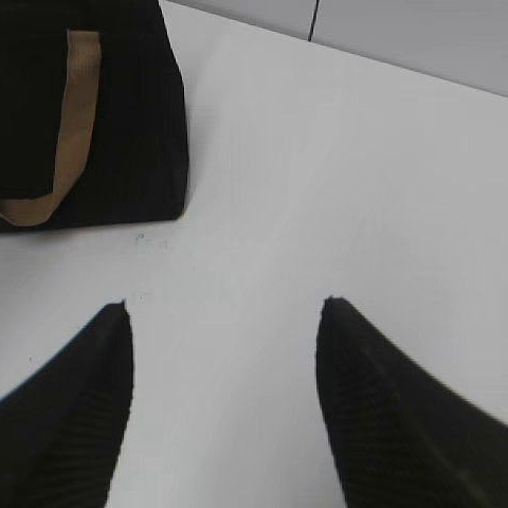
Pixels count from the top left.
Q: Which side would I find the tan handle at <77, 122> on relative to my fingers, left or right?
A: left
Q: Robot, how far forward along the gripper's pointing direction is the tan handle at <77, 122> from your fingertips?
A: 31.6 cm
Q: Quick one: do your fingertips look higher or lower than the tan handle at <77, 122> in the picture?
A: lower
